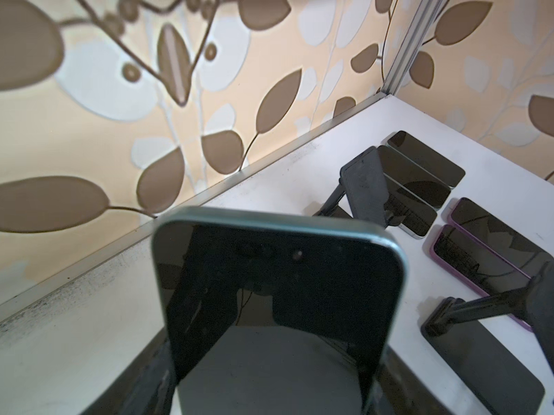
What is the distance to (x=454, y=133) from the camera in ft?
1.803

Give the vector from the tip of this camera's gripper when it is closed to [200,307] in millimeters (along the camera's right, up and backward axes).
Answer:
(-20, 21, 22)

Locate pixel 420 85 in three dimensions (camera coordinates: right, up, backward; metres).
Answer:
(0.381, 0.304, -0.628)

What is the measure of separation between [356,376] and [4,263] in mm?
355

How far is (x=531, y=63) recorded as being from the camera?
18.89 inches

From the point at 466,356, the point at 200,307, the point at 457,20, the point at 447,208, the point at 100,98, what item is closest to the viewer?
the point at 200,307

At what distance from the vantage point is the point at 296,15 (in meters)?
0.311

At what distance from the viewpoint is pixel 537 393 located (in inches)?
10.26

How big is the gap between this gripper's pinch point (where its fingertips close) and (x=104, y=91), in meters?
0.247

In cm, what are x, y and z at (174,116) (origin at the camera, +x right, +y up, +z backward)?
(-12.4, 10.3, -27.4)

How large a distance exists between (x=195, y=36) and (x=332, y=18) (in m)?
0.238

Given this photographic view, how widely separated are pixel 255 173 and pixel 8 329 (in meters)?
0.351

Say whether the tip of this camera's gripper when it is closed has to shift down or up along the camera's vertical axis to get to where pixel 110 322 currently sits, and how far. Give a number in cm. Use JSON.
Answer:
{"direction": "down", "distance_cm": 6.9}

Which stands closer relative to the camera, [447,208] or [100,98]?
[100,98]

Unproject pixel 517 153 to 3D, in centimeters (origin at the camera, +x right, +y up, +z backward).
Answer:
(55.6, 11.7, -55.6)

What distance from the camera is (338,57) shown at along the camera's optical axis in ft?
1.424

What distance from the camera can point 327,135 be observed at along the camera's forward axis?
1.609ft

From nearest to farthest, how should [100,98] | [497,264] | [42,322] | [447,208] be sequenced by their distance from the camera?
[100,98]
[42,322]
[497,264]
[447,208]

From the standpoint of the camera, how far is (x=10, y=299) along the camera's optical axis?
26.0cm

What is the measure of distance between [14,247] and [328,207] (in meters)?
0.361

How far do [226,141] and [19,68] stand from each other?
22.5 centimetres

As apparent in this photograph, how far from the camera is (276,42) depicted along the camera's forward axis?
31.4 cm

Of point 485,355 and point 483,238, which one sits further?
point 483,238

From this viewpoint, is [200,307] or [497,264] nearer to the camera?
[200,307]

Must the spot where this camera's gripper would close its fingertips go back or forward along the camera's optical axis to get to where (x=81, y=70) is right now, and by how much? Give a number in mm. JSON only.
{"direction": "forward", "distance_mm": 95}

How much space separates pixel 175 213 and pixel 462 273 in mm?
401

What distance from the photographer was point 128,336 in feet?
0.804
